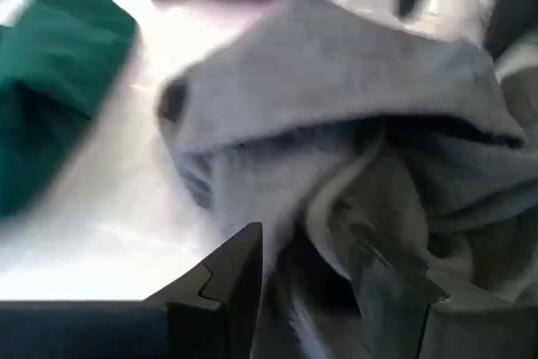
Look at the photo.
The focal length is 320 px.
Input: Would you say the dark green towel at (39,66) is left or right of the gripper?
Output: left
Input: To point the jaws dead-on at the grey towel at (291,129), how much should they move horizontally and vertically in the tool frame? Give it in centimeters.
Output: 0.5 cm to the left, 3.0 cm up
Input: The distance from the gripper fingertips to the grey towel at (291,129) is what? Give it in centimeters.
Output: about 4.8 cm
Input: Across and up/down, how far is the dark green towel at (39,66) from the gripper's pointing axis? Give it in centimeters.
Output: 14.0 cm to the left, 5.5 cm up
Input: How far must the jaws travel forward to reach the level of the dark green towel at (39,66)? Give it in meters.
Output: about 0.086 m
